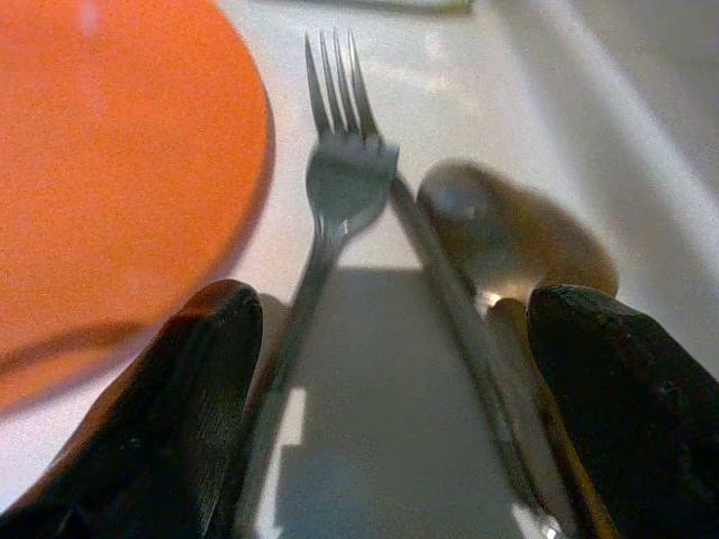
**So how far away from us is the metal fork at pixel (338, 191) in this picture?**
0.142 m

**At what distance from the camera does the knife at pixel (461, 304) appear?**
0.122 m

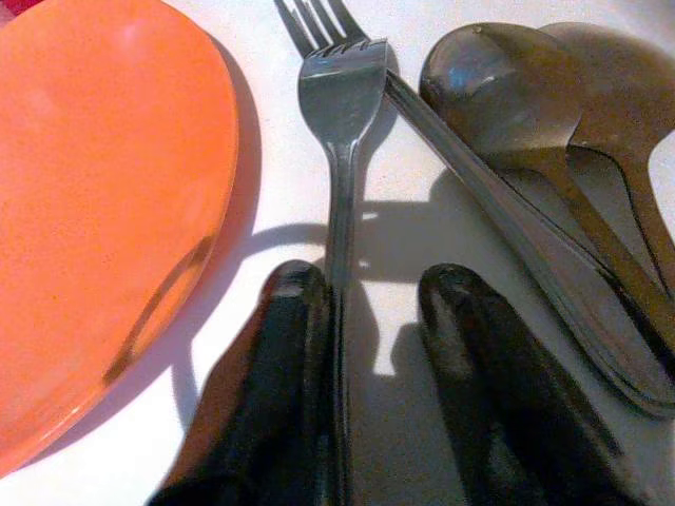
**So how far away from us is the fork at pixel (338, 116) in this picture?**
0.128 m

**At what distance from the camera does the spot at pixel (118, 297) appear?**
0.128 m

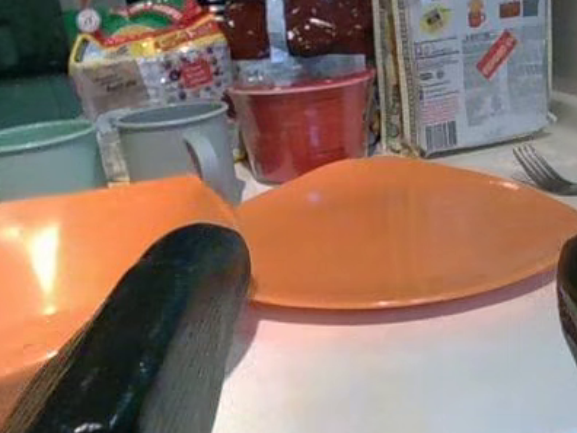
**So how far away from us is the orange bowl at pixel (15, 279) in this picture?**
0.313 m

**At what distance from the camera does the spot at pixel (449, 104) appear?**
0.489 m

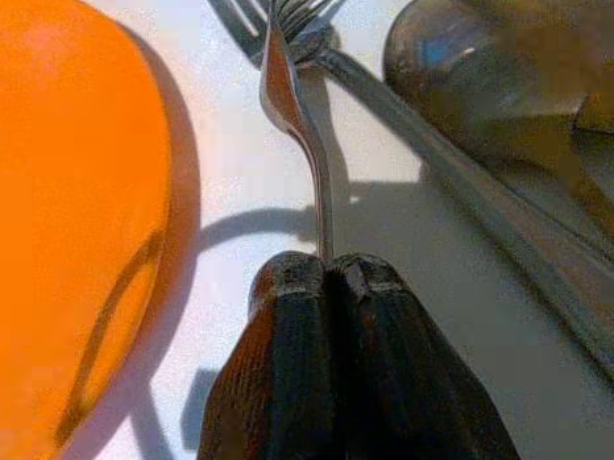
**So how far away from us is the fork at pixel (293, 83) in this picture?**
0.144 m

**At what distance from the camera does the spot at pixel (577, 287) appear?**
0.099 m

